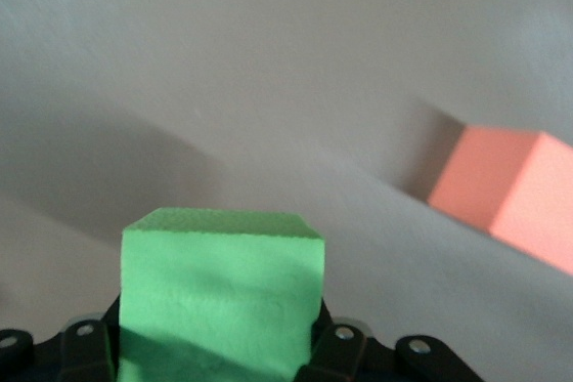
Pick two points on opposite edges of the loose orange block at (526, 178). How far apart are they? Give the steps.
Actual span ~ 5.9 cm
Edges: (498, 238), (548, 134)
Span in the image = sqrt((548 - 498)**2 + (238 - 134)**2) = 115 px
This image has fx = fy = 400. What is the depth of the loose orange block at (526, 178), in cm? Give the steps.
Depth = focal length * actual span / span in the image = 400 * 5.9 / 115 = 20.5 cm
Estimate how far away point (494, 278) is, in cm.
28.1
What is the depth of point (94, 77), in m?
0.239
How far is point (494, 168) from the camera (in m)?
0.223
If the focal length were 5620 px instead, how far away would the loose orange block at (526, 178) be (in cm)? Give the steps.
Depth = focal length * actual span / span in the image = 5620 * 5.9 / 115 = 288.3 cm
